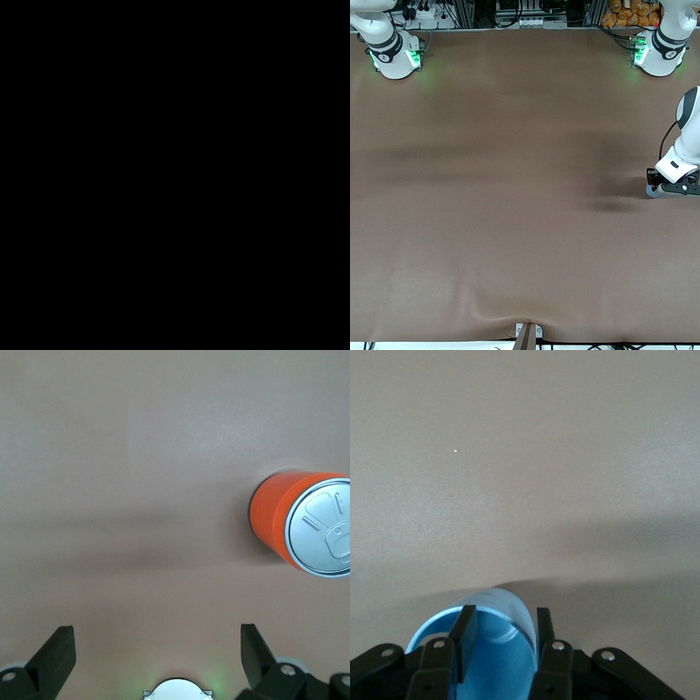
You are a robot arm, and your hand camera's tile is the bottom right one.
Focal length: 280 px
(1) Give the two-axis move, ignoring depth, that centers the gripper on the cup @ (x=488, y=642). (in millimeters)
Solution: left: 22 / down: 51
(2) The cup @ (x=488, y=642) — how far ahead of the fingertips along the approach axis? (in millimeters)
Solution: 91
